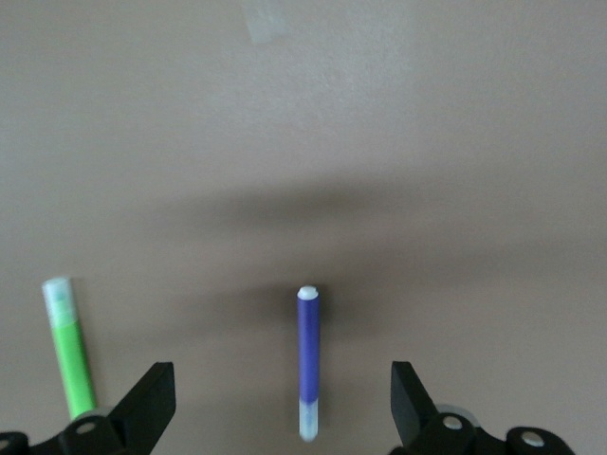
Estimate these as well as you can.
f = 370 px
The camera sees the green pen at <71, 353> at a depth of 28.5 cm.
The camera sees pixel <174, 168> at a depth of 25.6 cm.
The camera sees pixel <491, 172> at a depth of 25.5 cm.
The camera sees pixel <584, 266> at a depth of 27.2 cm.
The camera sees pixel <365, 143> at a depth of 25.1 cm.
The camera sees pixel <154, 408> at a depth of 13.0 cm.
